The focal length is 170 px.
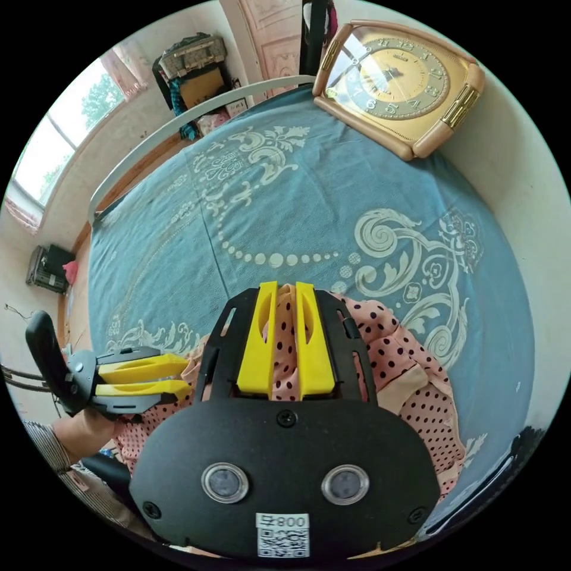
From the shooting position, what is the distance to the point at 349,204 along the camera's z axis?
0.236 m

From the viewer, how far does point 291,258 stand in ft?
0.759

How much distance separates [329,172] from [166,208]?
362 mm

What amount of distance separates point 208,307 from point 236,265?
76 mm

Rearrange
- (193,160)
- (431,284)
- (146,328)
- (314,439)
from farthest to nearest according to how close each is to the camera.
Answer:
(193,160), (146,328), (431,284), (314,439)

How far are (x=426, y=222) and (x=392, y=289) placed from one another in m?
0.144

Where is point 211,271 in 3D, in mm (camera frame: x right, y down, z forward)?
(-121, -29, 245)

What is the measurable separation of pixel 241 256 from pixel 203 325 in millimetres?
120

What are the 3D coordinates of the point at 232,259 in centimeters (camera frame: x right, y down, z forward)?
(-8.5, -4.8, 24.4)

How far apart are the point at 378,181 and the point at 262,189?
21.2cm

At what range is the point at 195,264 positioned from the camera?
252mm

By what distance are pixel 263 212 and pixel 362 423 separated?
0.282 m

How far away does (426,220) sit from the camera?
0.683 ft

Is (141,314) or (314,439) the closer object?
(314,439)

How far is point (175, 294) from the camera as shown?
0.809 ft

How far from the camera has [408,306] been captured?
7.56 inches

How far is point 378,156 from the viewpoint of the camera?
249 mm

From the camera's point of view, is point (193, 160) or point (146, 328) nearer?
point (146, 328)

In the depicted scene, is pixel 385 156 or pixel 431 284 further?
pixel 385 156

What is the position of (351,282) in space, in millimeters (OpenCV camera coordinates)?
(84, -10, 212)

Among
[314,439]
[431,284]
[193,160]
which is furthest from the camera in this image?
[193,160]

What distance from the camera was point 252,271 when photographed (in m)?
0.235

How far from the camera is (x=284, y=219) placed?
247 mm
